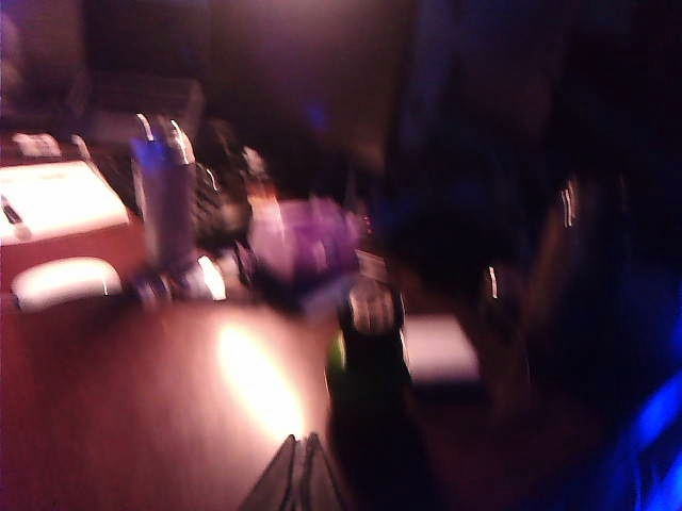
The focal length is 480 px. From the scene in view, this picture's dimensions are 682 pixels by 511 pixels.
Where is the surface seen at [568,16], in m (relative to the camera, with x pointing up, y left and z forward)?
(0.477, -0.444, 0.976)

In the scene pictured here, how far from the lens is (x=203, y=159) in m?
1.008

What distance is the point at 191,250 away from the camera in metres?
0.688

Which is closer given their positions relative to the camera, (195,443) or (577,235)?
(195,443)

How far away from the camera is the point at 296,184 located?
3.299ft

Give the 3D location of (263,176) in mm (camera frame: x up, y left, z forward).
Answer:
(164, 175, 1018)

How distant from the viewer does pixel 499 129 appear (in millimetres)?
1127

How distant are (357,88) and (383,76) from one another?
65 millimetres

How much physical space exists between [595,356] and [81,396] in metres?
0.540

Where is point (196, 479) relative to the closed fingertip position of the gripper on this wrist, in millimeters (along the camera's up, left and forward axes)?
(-138, 108, 283)

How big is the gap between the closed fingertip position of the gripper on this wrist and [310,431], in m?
0.362

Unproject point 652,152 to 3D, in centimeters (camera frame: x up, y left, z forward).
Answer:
(16.4, -49.6, 78.9)

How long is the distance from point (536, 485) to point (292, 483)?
1.292 ft

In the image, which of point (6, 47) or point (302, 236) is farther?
point (6, 47)

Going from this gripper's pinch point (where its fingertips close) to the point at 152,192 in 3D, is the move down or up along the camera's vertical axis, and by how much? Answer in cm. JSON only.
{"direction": "up", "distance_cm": 11.6}

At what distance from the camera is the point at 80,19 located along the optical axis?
3.989 ft

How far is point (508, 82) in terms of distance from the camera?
1.093 m

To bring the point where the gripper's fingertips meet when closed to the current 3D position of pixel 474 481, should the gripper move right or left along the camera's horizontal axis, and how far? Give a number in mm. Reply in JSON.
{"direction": "right", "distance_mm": 114}

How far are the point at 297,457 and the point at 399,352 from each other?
14.13 inches

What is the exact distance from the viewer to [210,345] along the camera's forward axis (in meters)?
0.535

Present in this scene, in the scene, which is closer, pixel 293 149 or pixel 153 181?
pixel 153 181

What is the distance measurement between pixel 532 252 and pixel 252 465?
1.479ft

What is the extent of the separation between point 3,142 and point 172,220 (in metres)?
0.732

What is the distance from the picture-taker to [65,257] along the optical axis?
68.4 centimetres

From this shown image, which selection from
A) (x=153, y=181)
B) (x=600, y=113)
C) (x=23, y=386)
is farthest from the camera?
(x=600, y=113)

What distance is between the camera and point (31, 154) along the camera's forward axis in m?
1.054

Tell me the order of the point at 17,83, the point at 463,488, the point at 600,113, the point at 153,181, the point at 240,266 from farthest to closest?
the point at 17,83 → the point at 600,113 → the point at 240,266 → the point at 153,181 → the point at 463,488
